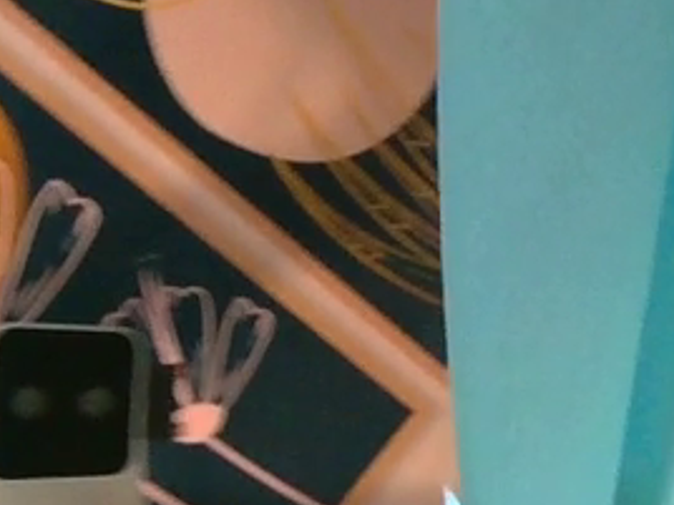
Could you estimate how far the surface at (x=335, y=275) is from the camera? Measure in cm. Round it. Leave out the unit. 81
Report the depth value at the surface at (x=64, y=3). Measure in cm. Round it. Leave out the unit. 77
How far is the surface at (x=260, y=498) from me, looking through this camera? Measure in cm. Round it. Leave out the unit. 80
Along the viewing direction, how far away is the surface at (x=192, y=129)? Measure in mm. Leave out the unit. 788
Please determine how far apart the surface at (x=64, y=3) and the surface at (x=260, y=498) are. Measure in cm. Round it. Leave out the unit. 41
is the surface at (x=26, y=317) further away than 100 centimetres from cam No
